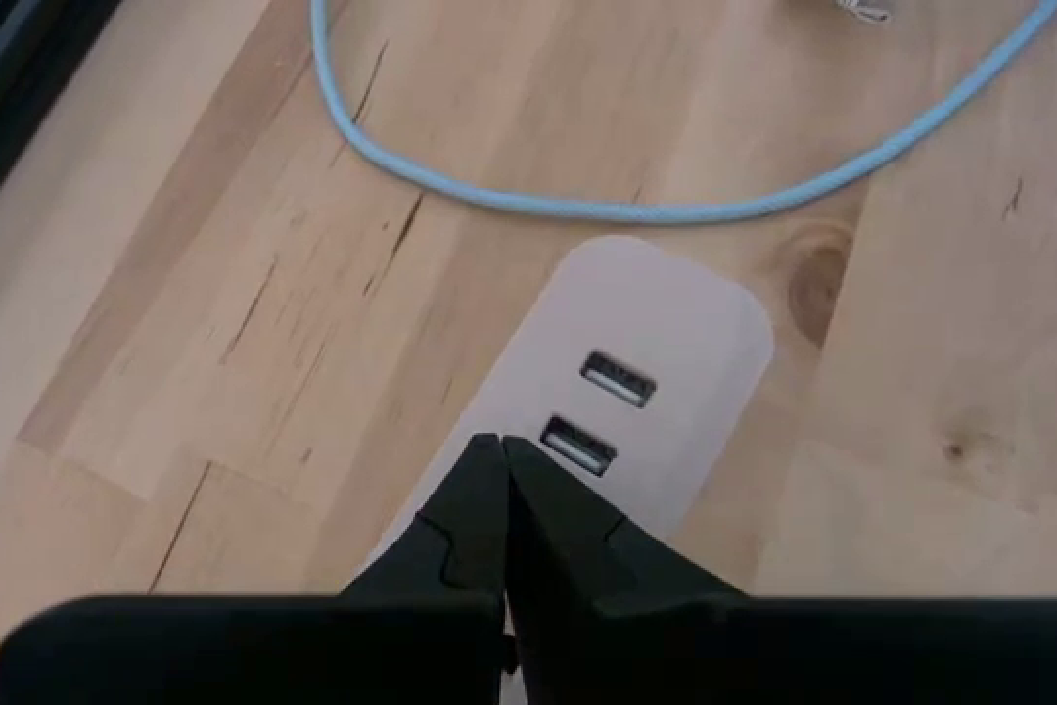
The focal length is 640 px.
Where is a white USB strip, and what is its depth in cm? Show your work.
Position in the image: (650, 363)
Edge pixels: (482, 385), (681, 516)
Size in the image = √((681 - 482)² + (516 - 385)²) = 238 px
Physical size ≈ 5.0 cm
Depth = focal length × physical size / size in the image = 640 × 5.0 / 238 = 13.4 cm
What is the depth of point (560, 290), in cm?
14.6
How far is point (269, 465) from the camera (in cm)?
14.5
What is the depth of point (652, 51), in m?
0.160
